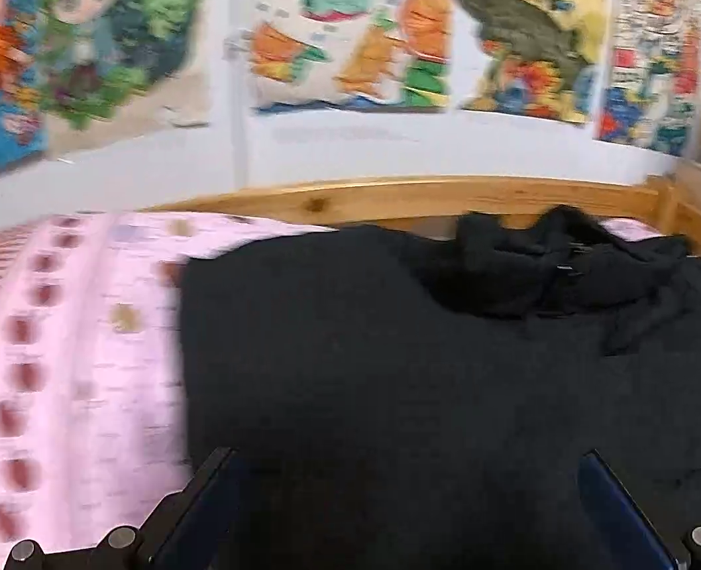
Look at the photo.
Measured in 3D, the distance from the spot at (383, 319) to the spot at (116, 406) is 0.154 m.
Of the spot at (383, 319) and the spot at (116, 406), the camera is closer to the spot at (116, 406).
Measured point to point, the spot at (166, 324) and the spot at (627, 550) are 0.230 m apart.
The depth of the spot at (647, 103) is 0.541 m.
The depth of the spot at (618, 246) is 0.266 m.
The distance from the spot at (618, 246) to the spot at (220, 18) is 0.513 m.
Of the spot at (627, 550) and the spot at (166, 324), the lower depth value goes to the spot at (627, 550).
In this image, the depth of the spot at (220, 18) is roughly 0.422 m.
